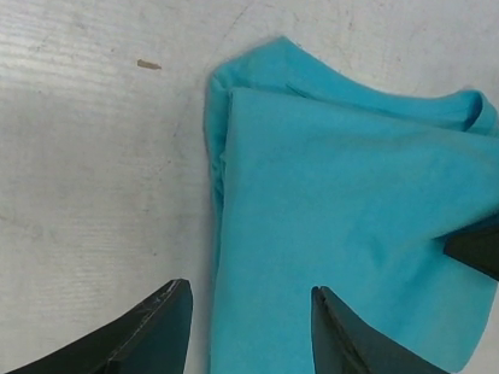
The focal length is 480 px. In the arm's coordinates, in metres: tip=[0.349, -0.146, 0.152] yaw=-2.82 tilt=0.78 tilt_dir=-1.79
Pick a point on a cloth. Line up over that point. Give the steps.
Cloth: at (344, 180)
Spot straight below the gripper: (150, 218)
Error right in the picture ~ 0.115 m
Error up in the picture ~ 0.019 m
Picture right, in the arm's axes = (cos(yaw), sin(yaw)) = (cos(-2.82), sin(-2.82)) = (-0.949, -0.316)
Picture up, in the arm's axes = (-sin(yaw), cos(yaw)) = (0.316, -0.949)
Move = error right * picture right + error up * picture up = 0.115 * (-0.949, -0.316) + 0.019 * (0.316, -0.949) = (-0.103, -0.054) m
Target = tip + move = (0.349, -0.146) + (-0.103, -0.054) = (0.246, -0.200) m
Length of the move = sqrt((-0.103)**2 + (-0.054)**2) = 0.116 m
Lined up to begin with (within 0.02 m)? 0.116 >= 0.02, so no
